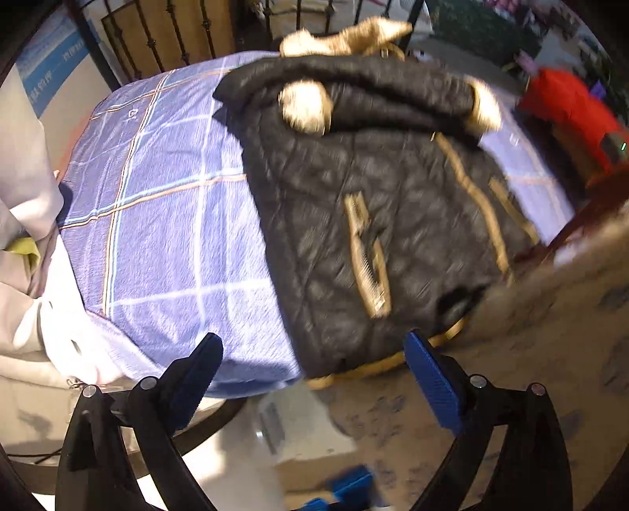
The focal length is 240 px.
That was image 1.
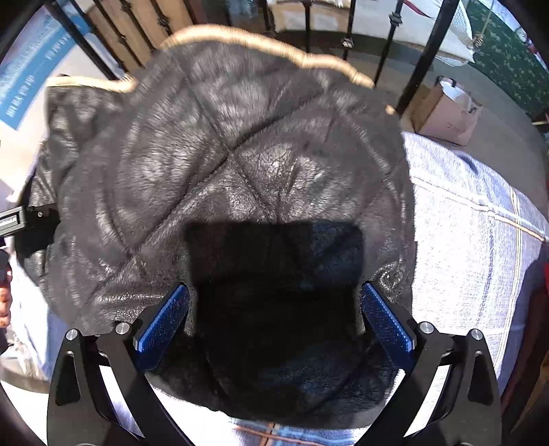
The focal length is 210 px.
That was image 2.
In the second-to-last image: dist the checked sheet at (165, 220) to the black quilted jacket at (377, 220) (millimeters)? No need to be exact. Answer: Around 272 millimetres, point to point.
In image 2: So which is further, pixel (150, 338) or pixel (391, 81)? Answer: Pixel (391, 81), it's more distant.
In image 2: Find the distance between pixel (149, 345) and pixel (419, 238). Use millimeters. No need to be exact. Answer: Looks like 251 millimetres.
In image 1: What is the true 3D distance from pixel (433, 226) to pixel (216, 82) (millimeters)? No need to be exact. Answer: Somewhere around 479 millimetres.
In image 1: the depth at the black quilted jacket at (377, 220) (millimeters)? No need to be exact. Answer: About 245 millimetres from the camera.
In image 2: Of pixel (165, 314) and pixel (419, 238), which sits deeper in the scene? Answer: Pixel (419, 238), I'd say.
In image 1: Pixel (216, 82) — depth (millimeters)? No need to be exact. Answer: Estimated at 357 millimetres.
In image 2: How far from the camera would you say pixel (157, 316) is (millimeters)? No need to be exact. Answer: The camera is 76 millimetres from pixel (157, 316).
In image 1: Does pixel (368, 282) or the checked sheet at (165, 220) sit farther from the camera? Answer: the checked sheet at (165, 220)
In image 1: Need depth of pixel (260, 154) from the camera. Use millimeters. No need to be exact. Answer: Estimated at 234 millimetres.
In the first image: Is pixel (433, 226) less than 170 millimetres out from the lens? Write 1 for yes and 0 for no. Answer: 0
